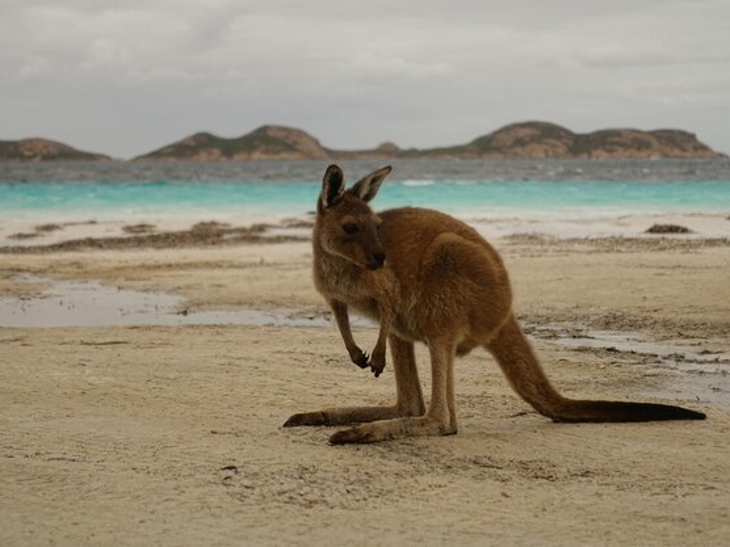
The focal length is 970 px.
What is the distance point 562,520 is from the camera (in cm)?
322

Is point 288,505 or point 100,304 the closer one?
point 288,505

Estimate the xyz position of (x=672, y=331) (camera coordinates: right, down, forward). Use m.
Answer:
(2.50, 0.47, 7.84)

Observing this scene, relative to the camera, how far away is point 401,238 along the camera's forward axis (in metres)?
4.28

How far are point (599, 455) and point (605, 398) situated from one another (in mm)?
1425

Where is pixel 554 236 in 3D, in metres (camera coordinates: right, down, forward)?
(3.67, -0.71, 18.71)

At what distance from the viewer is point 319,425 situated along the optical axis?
14.9ft

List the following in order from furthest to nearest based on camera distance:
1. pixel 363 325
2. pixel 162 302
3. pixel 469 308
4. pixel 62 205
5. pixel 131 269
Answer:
pixel 62 205 > pixel 131 269 > pixel 162 302 > pixel 363 325 > pixel 469 308

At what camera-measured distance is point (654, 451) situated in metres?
4.07

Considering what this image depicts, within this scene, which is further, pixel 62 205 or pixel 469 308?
pixel 62 205

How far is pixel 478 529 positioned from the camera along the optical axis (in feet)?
10.2

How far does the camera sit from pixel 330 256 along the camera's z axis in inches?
168

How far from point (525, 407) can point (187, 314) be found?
495 cm

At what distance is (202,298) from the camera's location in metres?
10.3

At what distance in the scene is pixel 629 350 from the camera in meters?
7.09

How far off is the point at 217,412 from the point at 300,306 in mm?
4947

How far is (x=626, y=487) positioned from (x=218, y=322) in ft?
18.9

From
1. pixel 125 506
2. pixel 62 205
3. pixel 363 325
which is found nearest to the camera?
pixel 125 506

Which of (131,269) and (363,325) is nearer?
(363,325)

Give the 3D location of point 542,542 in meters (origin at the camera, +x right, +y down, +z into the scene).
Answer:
(0.55, 0.84, 3.01)

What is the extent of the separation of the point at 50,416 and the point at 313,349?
278 cm

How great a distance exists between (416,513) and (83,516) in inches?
43.4

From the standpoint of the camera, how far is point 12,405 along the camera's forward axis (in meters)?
4.65
